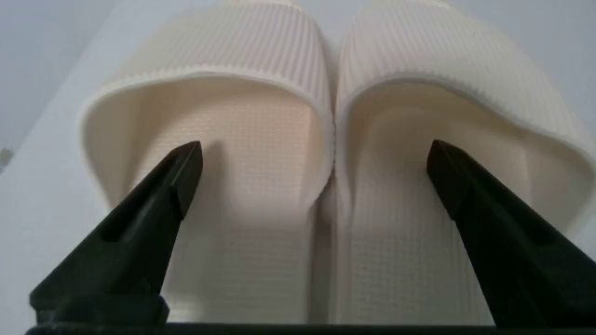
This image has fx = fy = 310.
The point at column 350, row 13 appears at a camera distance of 7.3 in.
